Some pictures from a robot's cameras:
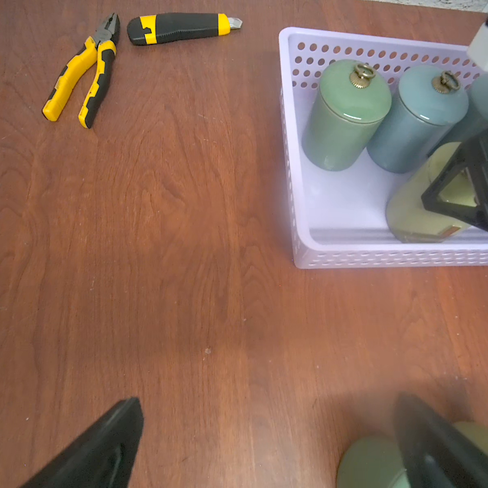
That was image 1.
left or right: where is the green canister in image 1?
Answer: right
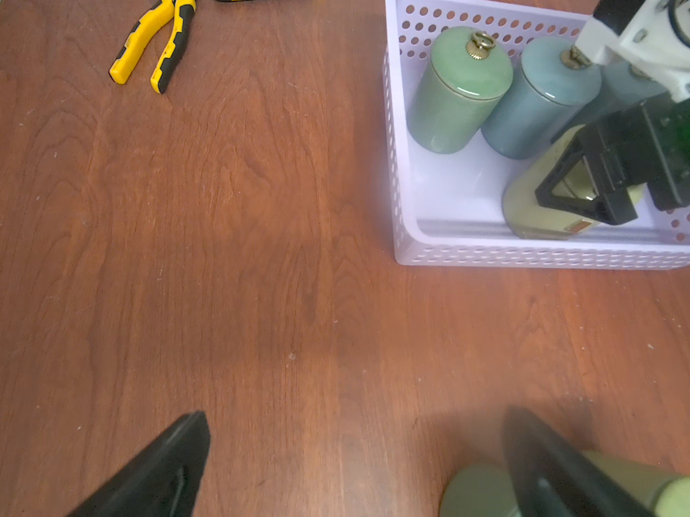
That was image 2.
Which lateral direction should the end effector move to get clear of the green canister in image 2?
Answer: left
